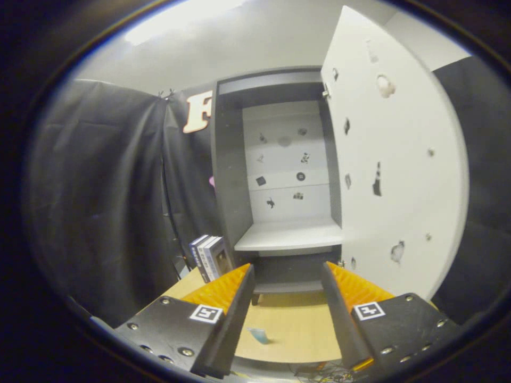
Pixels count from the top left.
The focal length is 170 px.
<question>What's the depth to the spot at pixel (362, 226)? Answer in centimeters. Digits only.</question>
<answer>31.6</answer>
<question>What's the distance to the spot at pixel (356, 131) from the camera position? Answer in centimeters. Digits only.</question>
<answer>29.3</answer>
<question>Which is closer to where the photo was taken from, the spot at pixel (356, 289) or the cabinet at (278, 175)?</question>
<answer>spot at pixel (356, 289)</answer>
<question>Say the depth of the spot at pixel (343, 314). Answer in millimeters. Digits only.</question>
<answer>62</answer>
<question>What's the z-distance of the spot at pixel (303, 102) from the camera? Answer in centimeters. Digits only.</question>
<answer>68.6</answer>
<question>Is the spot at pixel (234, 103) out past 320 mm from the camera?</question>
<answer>yes</answer>
